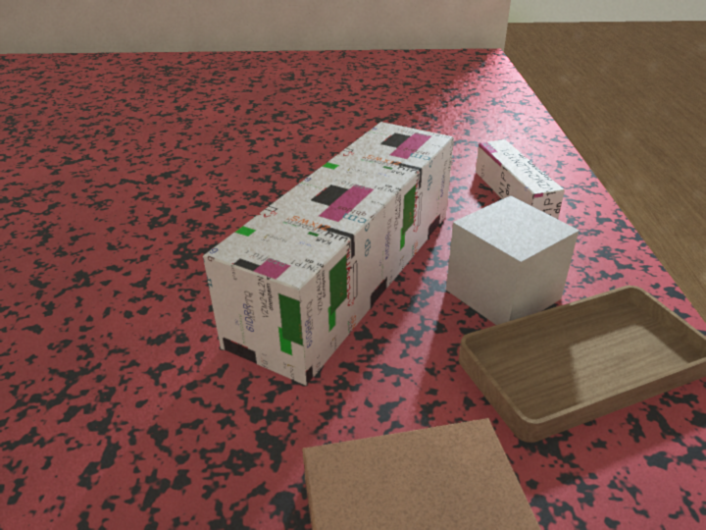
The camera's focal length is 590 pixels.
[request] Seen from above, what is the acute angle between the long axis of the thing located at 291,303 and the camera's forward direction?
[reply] 30°.
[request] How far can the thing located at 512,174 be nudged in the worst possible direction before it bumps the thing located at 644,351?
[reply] 89 millimetres.
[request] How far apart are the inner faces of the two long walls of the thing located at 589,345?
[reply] 57 millimetres.
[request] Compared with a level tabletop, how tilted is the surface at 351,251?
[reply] 90°.
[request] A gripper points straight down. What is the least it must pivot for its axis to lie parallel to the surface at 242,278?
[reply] 0°.
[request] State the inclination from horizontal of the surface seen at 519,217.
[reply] 0°.
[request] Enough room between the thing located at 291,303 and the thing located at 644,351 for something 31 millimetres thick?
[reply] Yes.
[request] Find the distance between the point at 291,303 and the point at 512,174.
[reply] 226 millimetres.
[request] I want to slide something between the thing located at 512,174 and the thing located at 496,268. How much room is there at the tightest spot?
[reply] 50 millimetres.
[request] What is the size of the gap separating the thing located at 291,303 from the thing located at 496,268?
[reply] 31 millimetres.
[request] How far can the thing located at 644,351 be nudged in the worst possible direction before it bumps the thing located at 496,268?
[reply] 4 millimetres.
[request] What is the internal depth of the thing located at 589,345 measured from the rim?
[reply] 11 millimetres.
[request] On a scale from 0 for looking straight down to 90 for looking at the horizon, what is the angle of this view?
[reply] 54°.
